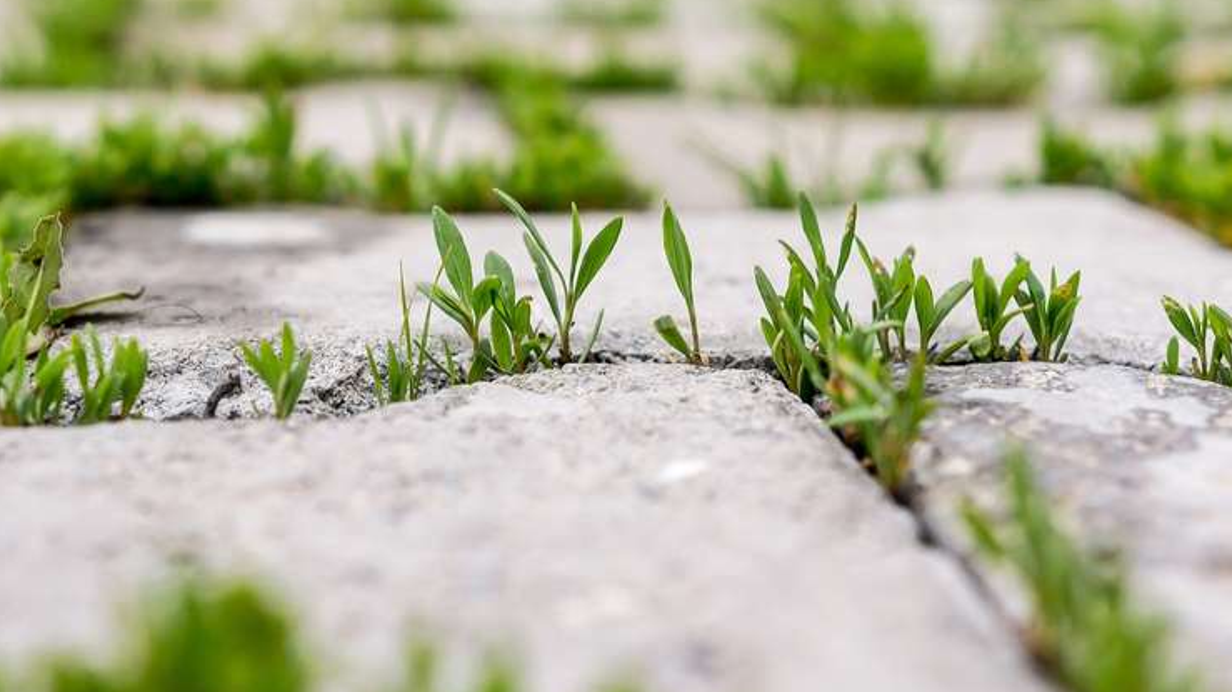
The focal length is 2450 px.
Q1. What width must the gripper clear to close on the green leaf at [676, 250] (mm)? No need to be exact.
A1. 4 mm

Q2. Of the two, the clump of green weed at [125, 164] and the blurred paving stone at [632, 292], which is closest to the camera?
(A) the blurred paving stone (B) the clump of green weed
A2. A

